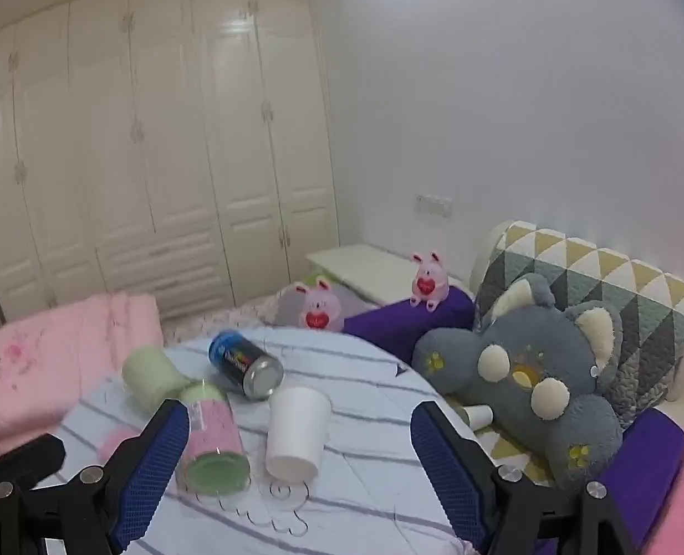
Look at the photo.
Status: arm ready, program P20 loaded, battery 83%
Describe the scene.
A round table with a striped white cover holds a dark can, a white cup and a few other containers in a bedroom. Behind it are a pink-covered bed, tall cream cabinets and a large grey plush toy resting on a seat. Two black gripper fingers with blue pads reach in from the bottom.
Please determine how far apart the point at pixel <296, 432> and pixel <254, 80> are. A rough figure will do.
Around 2.0 metres.
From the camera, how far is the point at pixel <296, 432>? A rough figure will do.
Around 0.3 metres.
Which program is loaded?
The loaded program is P20.
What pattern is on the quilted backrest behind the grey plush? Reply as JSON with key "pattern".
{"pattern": "triangles"}
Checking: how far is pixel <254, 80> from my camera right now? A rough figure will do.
Around 1.8 metres.
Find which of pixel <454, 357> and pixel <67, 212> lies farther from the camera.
Pixel <67, 212>.
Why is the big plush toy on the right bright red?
It's grey, not red.
